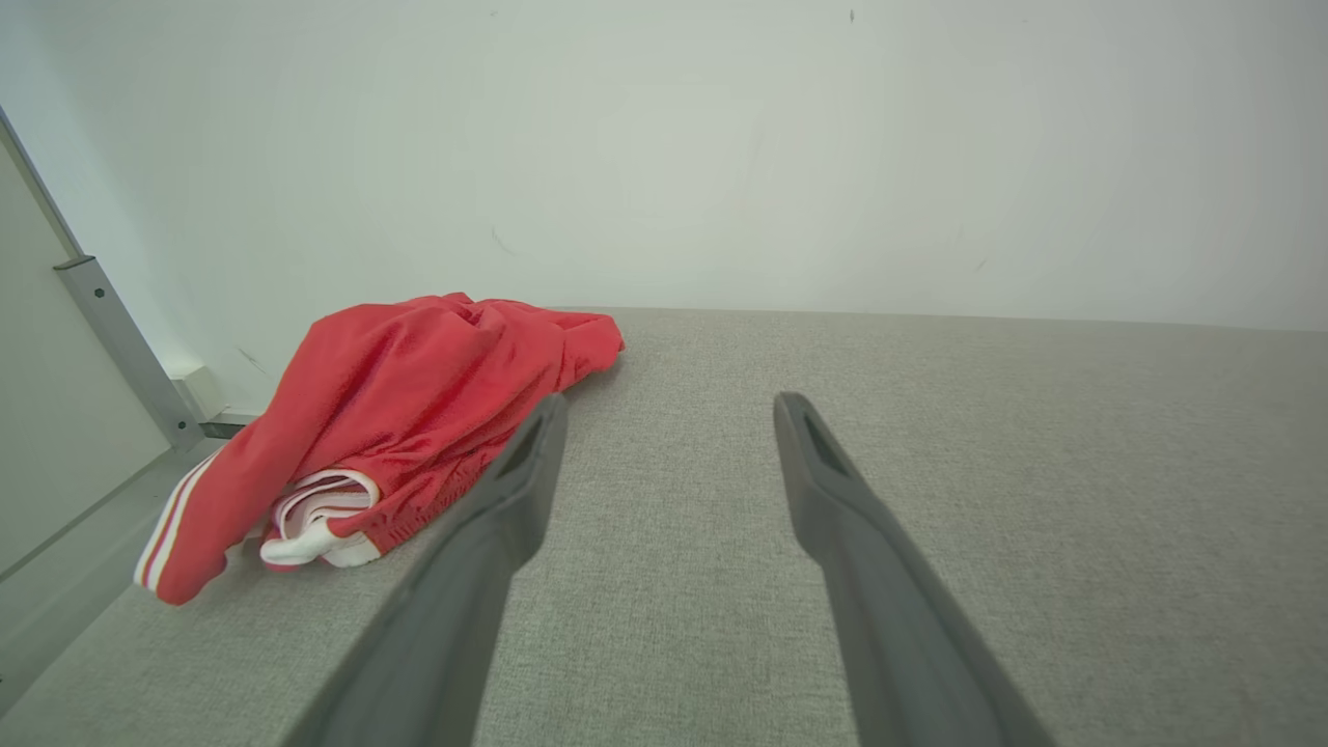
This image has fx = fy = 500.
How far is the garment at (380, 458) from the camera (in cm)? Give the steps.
Actual span ≈ 10.4 cm
Opposite edges: (294, 358), (432, 518)
Span in pixels = √((432 − 294)² + (518 − 358)²) = 211 px
Depth = focal length × actual span / span in pixels = 500 × 10.4 / 211 = 24.6 cm
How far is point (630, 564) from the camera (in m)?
0.239
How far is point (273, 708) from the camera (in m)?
0.198
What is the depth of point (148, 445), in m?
0.729
